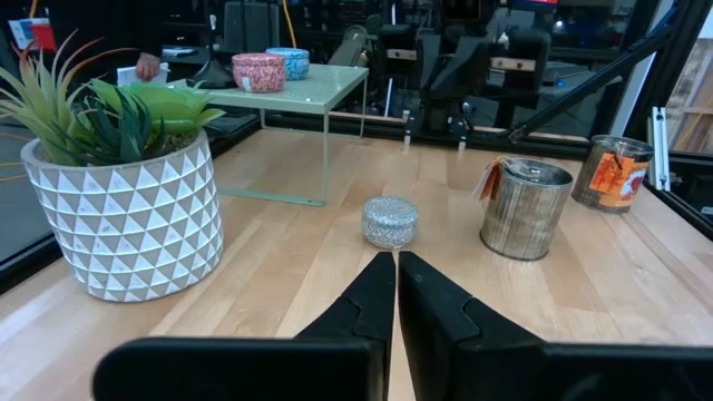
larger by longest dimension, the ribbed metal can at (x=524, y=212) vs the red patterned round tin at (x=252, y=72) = ribbed metal can
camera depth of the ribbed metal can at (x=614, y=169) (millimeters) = 463
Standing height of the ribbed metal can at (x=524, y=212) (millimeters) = 88
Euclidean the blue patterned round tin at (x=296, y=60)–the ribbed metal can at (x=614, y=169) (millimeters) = 453
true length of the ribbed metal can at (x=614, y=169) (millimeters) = 103
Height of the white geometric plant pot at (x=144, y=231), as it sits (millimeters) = 118
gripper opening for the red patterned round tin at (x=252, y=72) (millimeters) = 43
